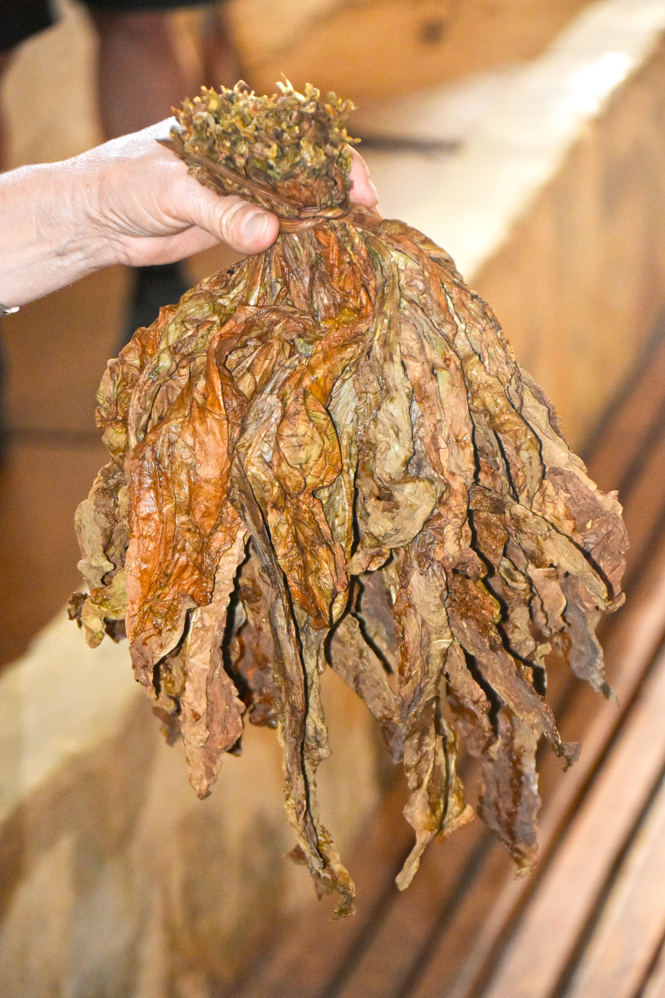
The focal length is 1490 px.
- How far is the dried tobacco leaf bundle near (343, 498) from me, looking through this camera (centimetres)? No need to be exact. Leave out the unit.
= 68
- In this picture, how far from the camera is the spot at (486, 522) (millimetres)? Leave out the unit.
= 710
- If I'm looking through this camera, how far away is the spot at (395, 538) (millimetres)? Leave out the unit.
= 679
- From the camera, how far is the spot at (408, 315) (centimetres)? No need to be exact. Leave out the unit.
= 68
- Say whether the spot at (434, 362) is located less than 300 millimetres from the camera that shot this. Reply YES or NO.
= NO
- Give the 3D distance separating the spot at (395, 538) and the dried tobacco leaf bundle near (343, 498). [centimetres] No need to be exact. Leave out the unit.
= 3
